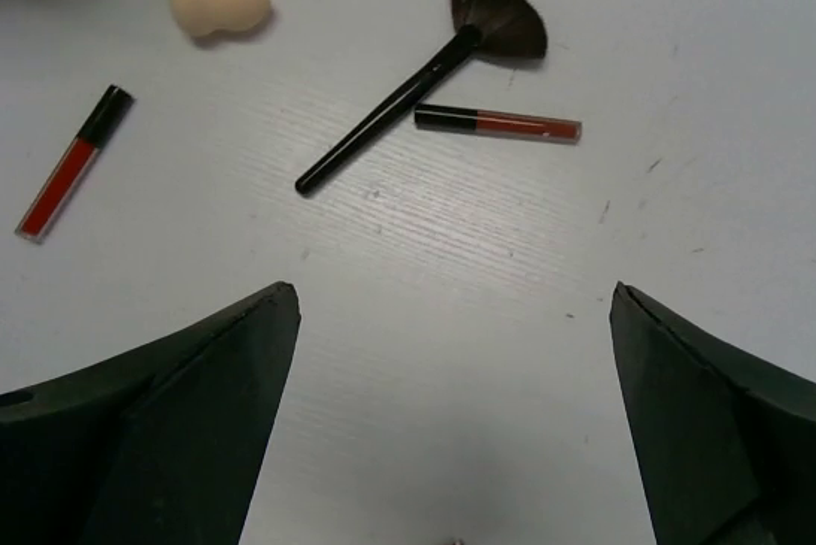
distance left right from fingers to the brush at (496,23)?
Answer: Right 16mm.
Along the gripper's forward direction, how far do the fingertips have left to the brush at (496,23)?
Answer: 253mm.
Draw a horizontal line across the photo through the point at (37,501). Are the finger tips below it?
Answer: No.
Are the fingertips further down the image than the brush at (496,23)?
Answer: Yes.
